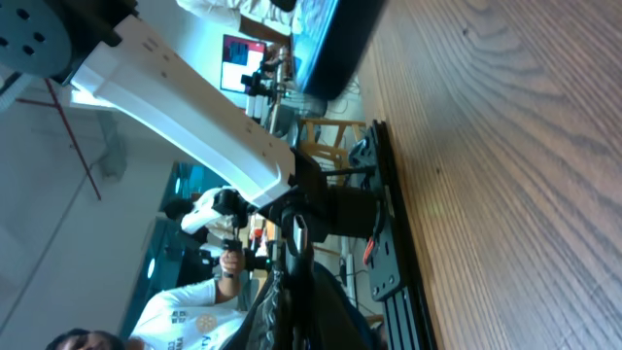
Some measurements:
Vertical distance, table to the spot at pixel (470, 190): 0 cm.
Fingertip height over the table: 18 cm.
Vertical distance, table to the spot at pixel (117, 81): 30 cm.
